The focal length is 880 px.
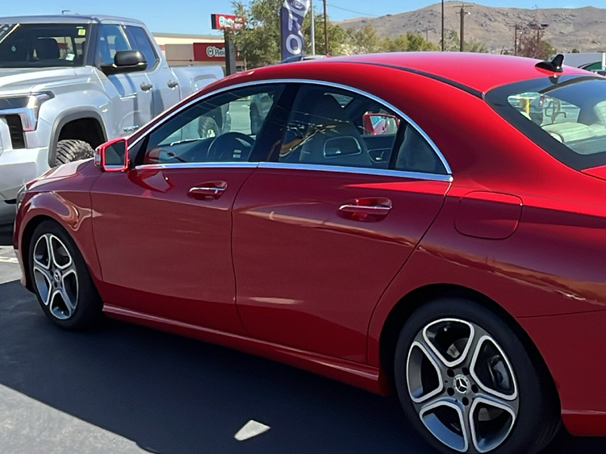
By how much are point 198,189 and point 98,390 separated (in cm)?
111

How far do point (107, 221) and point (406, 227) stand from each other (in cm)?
210

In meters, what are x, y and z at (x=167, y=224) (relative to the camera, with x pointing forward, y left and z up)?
(4.42, 0.66, 0.01)

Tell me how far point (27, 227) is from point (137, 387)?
157cm

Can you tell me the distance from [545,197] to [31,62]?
6858mm

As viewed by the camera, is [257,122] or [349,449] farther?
[257,122]

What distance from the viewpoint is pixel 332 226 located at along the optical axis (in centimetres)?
356

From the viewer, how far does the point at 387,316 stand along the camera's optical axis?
3.38 meters

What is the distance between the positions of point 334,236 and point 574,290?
110 cm

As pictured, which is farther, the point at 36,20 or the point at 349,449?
the point at 36,20

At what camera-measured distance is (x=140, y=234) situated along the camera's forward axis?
4599 mm

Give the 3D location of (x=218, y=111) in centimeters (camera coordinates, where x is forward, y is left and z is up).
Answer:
(449, 42, 57)

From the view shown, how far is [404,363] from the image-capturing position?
3361 mm

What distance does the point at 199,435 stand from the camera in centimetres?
381

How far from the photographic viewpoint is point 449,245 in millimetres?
3103

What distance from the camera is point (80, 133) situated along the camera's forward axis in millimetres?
8460

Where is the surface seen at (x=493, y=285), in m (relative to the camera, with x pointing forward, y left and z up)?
(2.98, -0.66, -0.20)

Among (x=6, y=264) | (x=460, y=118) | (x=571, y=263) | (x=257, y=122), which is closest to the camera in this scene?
(x=571, y=263)

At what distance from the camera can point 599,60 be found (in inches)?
1382

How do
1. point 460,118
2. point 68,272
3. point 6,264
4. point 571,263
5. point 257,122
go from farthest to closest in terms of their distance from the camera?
point 6,264 → point 68,272 → point 257,122 → point 460,118 → point 571,263

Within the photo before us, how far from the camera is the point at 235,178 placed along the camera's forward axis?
4095 millimetres

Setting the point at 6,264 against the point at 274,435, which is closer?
the point at 274,435

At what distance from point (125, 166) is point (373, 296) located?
6.37 feet
